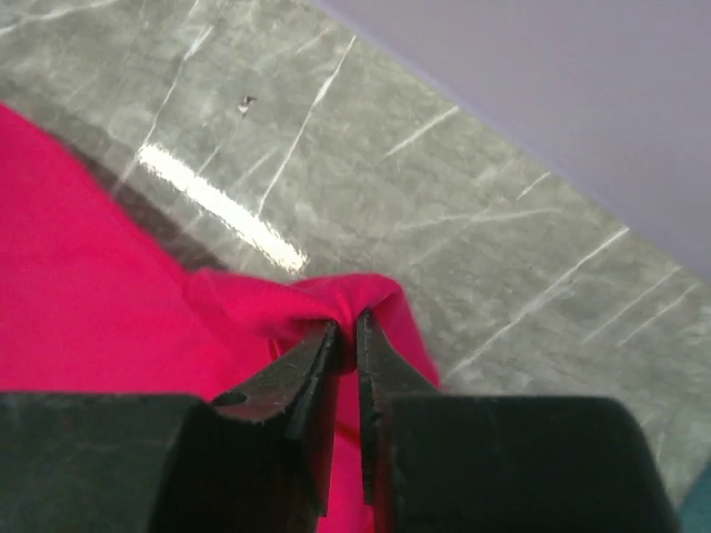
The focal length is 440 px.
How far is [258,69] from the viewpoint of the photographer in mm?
319

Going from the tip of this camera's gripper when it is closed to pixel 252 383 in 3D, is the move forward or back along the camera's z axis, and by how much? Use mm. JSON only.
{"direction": "back", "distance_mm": 63}

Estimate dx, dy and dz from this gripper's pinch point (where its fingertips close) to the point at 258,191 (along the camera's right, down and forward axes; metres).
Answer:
(-0.070, -0.070, 0.162)

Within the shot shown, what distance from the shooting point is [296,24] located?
0.322 metres

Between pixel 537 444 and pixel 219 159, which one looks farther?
pixel 219 159

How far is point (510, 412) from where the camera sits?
0.033 m

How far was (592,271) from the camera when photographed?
30.9 cm

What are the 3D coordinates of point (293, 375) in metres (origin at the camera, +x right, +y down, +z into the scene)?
(-0.015, 0.024, 0.095)

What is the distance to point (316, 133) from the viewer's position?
315mm

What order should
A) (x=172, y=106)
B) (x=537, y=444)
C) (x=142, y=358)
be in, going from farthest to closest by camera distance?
(x=172, y=106)
(x=142, y=358)
(x=537, y=444)

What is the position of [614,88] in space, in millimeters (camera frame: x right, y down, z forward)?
(185, -130, 320)

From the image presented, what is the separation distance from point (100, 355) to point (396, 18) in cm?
31.8

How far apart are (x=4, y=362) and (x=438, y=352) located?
299 mm

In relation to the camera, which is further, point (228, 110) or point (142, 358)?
point (228, 110)

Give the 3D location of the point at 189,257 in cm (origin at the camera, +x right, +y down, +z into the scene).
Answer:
(-12.3, -0.5, 30.7)

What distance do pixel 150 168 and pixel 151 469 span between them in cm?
31.8

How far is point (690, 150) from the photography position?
31.6 centimetres

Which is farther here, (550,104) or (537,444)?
(550,104)

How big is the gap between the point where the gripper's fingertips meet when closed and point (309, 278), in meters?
0.161

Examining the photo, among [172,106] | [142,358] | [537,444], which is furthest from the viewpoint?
[172,106]

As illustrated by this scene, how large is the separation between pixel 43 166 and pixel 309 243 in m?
0.195

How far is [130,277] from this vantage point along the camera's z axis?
0.981 feet

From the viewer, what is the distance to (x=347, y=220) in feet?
1.018

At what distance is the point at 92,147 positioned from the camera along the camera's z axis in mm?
313

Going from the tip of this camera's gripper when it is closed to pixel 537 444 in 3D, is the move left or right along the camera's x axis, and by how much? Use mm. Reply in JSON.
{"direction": "right", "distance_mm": 18}

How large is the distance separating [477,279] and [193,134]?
0.228 meters

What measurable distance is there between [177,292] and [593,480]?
0.998 feet
